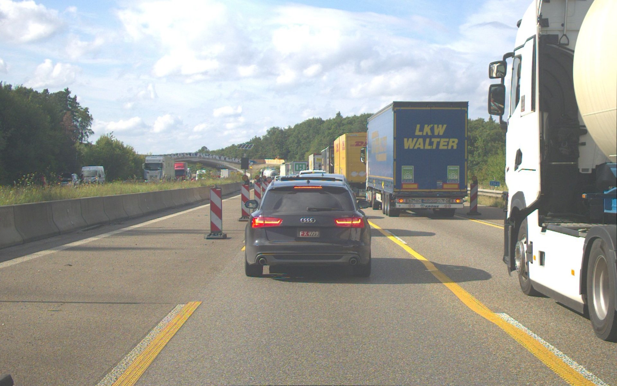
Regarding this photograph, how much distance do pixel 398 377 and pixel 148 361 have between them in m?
2.11

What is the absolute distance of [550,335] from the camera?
10.6 meters

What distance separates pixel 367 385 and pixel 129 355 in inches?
89.1

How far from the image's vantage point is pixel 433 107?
3755 centimetres

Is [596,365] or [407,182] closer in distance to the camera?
[596,365]

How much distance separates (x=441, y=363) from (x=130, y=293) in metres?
6.02

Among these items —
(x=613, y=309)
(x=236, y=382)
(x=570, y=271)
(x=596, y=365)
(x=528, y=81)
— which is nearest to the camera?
(x=236, y=382)

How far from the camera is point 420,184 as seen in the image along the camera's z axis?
37583 millimetres

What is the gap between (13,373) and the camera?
27.5ft

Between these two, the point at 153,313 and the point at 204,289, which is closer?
the point at 153,313

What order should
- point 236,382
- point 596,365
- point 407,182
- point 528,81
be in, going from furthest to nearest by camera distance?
point 407,182 > point 528,81 > point 596,365 > point 236,382

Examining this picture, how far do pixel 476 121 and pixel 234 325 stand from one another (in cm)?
2711

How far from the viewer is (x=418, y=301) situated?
1326 cm

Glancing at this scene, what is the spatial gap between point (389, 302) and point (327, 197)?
2427mm

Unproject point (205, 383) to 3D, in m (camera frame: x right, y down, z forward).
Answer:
(-0.74, 1.40, 8.02)

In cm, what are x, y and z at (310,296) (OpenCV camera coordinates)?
(5, 133, 1371)

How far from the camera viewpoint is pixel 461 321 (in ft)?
37.9

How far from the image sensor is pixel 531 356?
9.34 meters

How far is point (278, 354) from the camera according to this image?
9383 mm

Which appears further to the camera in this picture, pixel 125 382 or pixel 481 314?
pixel 481 314

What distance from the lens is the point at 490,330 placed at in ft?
35.9

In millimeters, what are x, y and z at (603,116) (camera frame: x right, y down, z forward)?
(2852, -693, 10583)

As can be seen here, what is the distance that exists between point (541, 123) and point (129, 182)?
32.7 m
